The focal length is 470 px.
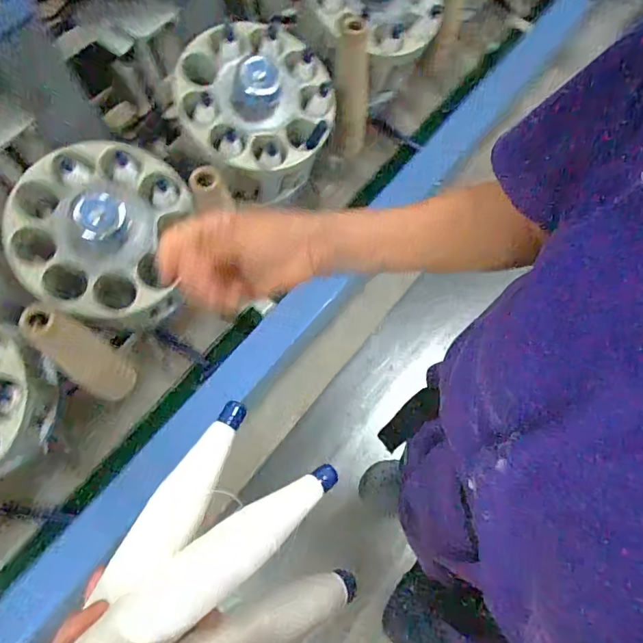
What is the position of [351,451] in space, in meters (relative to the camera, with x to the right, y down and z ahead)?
(0.099, 0.422, 1.526)

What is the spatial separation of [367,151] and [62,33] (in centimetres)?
86.7

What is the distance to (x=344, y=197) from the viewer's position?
1521 mm

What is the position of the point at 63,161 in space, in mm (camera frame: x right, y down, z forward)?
(-336, -208, 609)

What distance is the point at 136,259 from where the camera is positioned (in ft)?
2.160

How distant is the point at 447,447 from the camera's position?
444 mm

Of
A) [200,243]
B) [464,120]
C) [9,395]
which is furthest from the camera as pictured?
[464,120]

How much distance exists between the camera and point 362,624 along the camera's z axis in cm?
128.2

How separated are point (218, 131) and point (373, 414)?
101.8cm

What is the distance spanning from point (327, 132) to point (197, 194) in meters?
0.214

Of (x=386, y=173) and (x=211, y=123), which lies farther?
(x=386, y=173)

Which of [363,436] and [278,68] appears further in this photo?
[363,436]

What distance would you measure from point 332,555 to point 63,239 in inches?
44.78

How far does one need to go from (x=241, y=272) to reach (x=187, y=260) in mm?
43

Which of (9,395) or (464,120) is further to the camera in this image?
(464,120)

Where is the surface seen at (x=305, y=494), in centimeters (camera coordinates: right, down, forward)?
(-1.1, 12.3, 33.4)

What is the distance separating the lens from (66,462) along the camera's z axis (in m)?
1.135

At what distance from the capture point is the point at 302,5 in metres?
0.938

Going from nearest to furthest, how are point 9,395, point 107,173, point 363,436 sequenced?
point 9,395, point 107,173, point 363,436

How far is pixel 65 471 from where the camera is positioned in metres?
1.142

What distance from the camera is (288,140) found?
28.71 inches

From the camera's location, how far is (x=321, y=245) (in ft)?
1.274

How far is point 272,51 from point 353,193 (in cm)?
84.1
